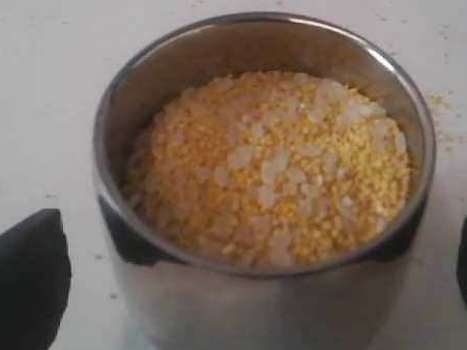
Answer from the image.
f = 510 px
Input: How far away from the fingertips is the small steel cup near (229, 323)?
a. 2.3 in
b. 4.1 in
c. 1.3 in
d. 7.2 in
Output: c
